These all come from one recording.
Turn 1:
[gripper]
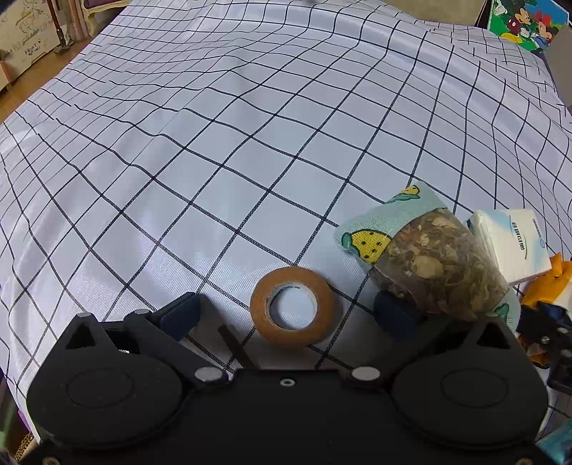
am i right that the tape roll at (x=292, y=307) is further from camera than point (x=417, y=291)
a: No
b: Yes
b
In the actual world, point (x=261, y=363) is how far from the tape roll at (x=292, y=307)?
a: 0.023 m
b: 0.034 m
b
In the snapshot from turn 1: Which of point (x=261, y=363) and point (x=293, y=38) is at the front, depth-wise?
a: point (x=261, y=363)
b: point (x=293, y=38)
a
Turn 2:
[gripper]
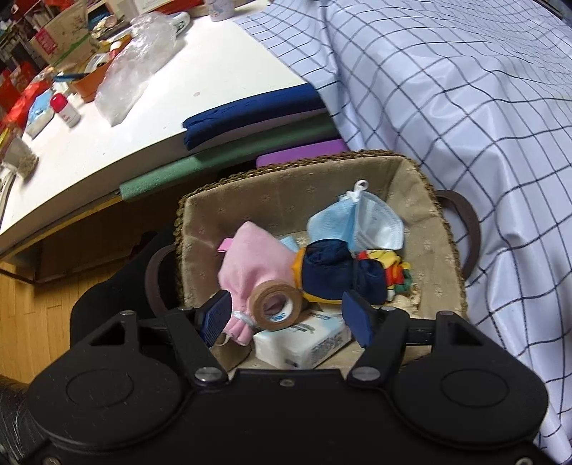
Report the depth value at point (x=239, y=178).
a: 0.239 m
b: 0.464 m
a
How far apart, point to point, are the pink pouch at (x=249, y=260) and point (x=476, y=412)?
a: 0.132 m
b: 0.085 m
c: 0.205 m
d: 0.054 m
c
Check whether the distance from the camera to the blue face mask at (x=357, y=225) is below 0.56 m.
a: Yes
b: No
a
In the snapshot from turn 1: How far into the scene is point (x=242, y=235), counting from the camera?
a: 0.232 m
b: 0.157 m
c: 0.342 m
b
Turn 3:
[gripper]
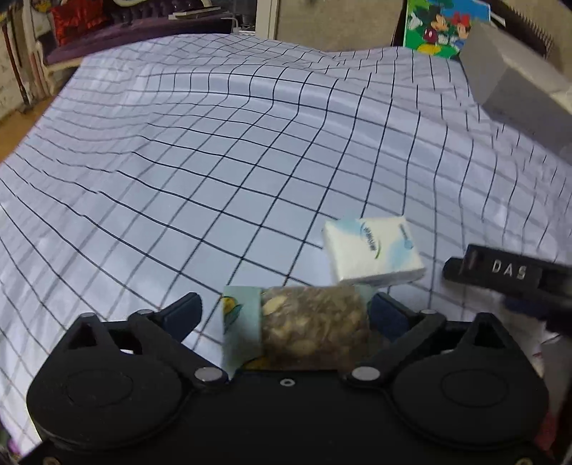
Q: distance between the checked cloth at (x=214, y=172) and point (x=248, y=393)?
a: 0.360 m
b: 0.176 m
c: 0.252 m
c
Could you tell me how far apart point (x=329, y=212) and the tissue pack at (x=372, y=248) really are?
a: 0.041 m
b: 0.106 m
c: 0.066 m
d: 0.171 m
c
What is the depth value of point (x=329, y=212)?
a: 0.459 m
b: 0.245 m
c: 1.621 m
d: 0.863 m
b
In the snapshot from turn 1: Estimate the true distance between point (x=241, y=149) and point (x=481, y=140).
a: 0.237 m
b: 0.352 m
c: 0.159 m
a
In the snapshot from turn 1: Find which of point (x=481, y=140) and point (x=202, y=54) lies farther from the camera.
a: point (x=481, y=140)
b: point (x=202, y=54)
b
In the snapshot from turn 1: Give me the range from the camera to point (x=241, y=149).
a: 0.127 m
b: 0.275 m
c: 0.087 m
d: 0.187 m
d
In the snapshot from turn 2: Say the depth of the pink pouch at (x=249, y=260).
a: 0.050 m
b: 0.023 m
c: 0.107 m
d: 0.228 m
d
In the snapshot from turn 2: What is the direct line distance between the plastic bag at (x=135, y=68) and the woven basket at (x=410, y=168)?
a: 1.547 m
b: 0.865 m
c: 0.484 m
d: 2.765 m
c
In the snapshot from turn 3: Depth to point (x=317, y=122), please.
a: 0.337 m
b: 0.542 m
a
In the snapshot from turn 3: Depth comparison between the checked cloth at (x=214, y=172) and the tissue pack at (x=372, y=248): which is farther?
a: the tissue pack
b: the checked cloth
b
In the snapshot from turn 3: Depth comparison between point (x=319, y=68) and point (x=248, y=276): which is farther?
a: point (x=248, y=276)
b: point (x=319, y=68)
b
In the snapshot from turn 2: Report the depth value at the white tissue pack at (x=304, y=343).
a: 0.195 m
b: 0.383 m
a
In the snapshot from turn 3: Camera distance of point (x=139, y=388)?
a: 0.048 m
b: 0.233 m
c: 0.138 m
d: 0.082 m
a
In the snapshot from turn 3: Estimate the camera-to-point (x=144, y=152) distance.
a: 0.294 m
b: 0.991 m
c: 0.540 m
a
